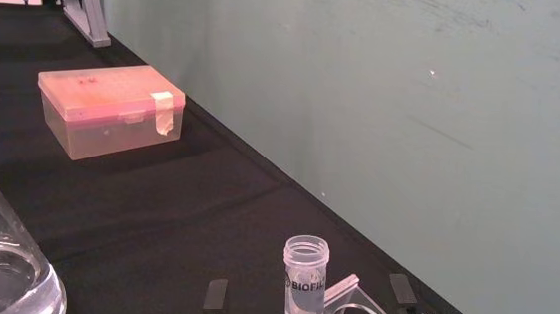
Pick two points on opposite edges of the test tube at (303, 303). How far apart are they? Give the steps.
True span: about 1.5 cm
Opposite edges: (285, 303), (323, 303)
Span in pixels = 323 - 285 = 38 px
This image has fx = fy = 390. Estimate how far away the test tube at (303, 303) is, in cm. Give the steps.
Distance = focal length * true span / span in pixels = 390 * 1.5 / 38 = 15.4 cm
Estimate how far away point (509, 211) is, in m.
0.609
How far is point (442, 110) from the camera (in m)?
0.645
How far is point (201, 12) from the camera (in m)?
1.039
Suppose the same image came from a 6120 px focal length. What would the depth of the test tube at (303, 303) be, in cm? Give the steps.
Distance = focal length * true span / span in pixels = 6120 * 1.5 / 38 = 241.6 cm
